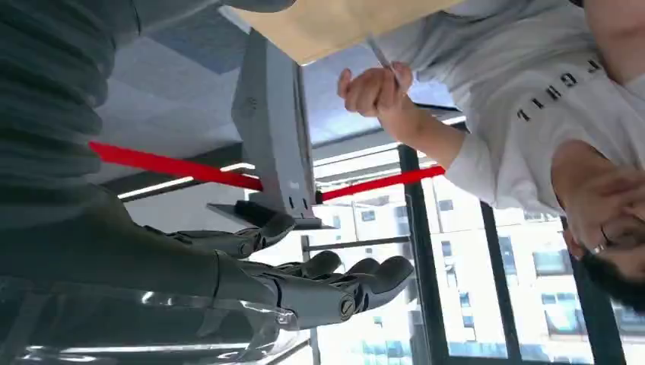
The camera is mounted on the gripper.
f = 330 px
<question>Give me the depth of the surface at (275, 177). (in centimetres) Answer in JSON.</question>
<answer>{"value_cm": 123.8}</answer>
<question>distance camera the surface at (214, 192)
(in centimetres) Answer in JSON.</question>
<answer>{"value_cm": 338.1}</answer>
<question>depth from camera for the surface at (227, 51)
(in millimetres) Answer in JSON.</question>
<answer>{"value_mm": 1797}</answer>
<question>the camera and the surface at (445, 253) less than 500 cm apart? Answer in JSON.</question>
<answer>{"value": true}</answer>
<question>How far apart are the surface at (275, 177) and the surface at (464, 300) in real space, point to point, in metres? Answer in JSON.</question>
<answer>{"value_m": 2.737}</answer>
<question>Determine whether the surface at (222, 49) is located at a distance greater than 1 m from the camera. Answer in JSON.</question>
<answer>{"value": true}</answer>
